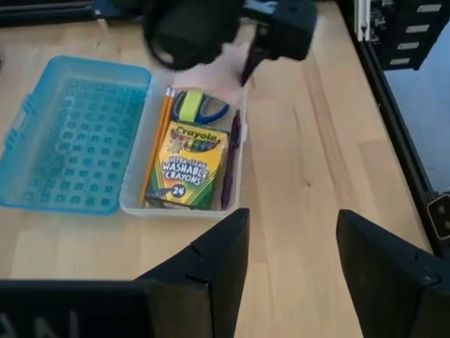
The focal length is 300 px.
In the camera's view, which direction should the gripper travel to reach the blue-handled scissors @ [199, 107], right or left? left
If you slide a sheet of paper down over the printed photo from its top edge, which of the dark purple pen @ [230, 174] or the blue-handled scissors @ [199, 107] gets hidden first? the blue-handled scissors
